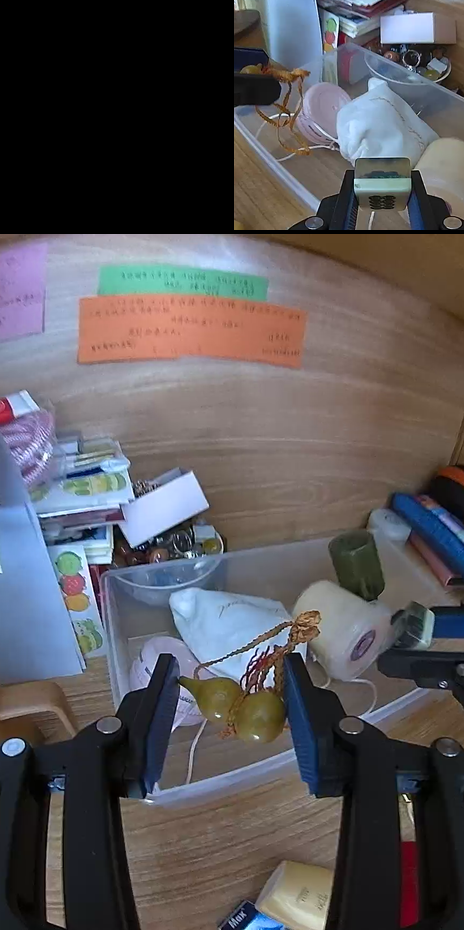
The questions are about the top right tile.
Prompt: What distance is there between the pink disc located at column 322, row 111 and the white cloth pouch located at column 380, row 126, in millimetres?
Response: 59 millimetres

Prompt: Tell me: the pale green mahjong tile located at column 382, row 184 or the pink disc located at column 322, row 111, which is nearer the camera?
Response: The pale green mahjong tile

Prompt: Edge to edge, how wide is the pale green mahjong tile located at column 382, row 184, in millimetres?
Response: 24 millimetres

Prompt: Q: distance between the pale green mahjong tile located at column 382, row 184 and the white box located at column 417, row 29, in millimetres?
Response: 196 millimetres

